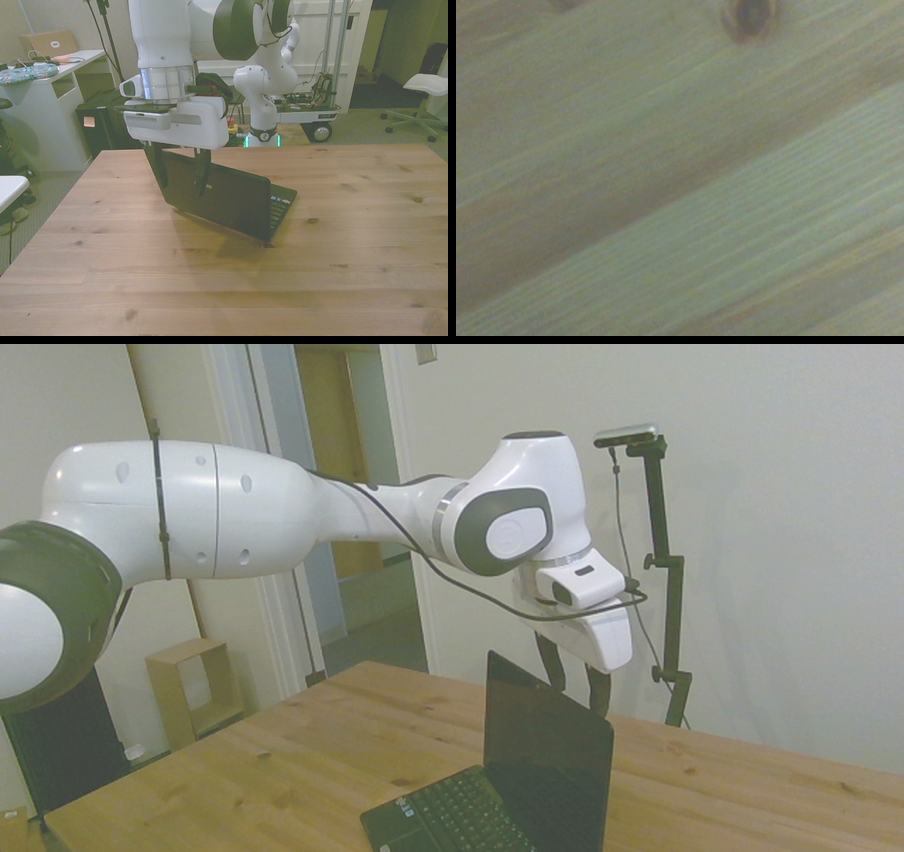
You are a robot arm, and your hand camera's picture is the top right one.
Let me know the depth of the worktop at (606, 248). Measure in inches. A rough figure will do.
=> 12 in.
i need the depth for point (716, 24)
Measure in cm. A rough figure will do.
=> 34 cm.
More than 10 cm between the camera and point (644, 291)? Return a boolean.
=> True
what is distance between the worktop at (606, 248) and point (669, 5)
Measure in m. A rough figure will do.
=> 0.09 m.
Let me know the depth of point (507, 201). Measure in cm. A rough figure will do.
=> 32 cm.
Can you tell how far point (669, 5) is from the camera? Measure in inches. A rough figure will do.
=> 13 in.
